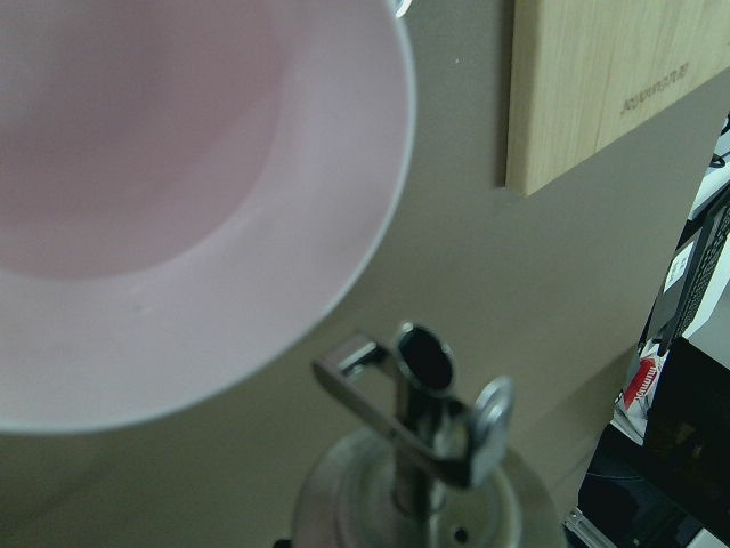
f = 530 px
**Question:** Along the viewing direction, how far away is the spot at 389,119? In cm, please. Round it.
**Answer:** 8cm.

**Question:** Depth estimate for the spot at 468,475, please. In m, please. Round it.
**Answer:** 0.17m.

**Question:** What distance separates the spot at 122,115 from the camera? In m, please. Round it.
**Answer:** 0.12m.

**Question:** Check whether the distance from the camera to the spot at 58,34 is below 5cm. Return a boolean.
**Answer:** False

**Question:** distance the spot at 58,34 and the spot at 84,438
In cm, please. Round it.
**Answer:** 18cm.

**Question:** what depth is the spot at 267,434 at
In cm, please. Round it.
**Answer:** 32cm.

